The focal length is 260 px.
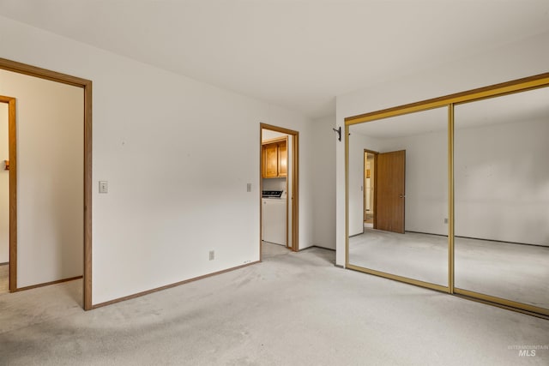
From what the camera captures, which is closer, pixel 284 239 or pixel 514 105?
pixel 514 105

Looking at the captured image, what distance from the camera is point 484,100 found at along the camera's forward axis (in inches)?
103

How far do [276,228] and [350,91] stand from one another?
2848 millimetres

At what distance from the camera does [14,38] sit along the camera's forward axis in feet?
6.68

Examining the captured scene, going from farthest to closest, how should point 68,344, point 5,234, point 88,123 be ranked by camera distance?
point 5,234 > point 88,123 > point 68,344

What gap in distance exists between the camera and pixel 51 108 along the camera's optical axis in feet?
10.0

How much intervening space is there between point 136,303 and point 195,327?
2.63 ft

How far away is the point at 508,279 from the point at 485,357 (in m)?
1.50

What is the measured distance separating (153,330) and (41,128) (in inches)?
107

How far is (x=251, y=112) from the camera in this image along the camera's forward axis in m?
3.78

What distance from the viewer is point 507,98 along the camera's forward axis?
8.18 ft

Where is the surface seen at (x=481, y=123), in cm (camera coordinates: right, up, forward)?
(221, 64, 272)

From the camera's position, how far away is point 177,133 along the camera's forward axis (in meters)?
2.98

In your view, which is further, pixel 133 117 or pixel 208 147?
pixel 208 147

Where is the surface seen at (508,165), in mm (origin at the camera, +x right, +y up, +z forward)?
(2454, 180, 2682)

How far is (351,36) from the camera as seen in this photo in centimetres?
226

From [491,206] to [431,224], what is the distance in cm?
62

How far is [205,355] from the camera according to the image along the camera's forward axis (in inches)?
68.7

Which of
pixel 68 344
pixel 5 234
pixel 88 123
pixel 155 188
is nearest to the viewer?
pixel 68 344

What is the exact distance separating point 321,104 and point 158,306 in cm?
345

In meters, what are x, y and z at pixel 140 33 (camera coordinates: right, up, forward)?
(-1.16, 1.29, 2.21)

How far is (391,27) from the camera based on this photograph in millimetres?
2135

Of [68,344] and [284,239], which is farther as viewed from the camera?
[284,239]
